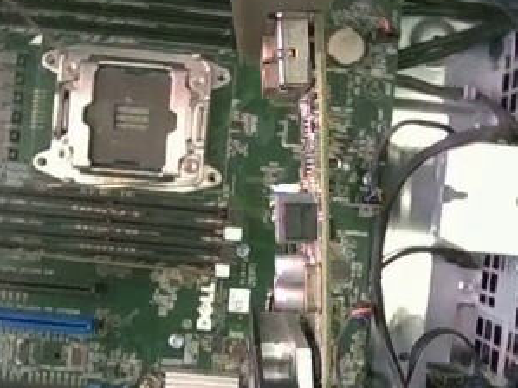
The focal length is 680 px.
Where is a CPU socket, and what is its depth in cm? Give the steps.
Pixel: (130, 115)
Edges: (55, 111), (207, 125)
Apparent span = √((207 - 55)² + (125 - 111)²) = 153 px
Real span ≈ 8.5 cm
Distance = focal length × real span / apparent span = 680 × 8.5 / 153 = 37.8 cm
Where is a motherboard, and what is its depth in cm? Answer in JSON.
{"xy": [77, 213], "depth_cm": 38.3}
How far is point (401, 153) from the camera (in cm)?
39.6
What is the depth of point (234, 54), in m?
0.384
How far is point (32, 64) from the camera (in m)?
0.380
